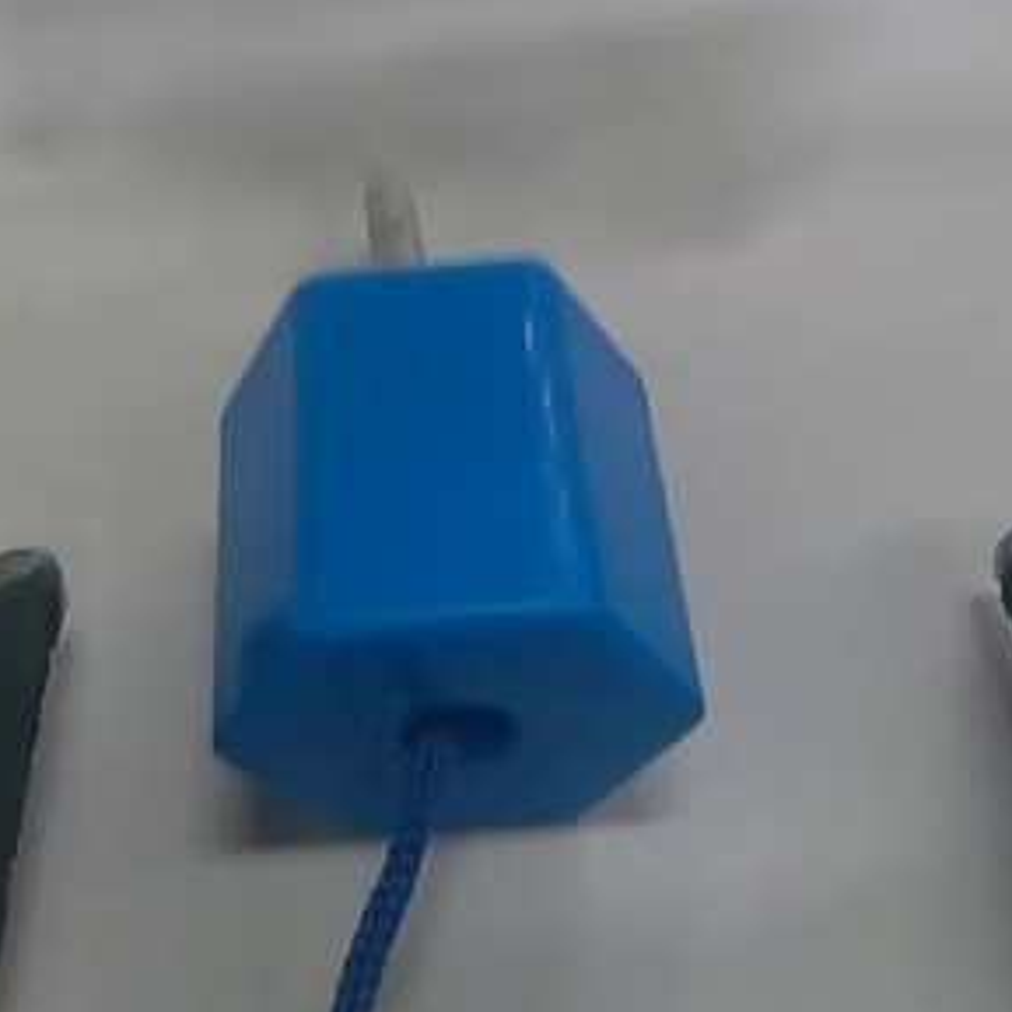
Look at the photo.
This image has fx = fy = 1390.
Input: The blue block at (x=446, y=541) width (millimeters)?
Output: 30 mm
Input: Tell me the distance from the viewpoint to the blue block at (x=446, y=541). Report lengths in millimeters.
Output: 82 mm
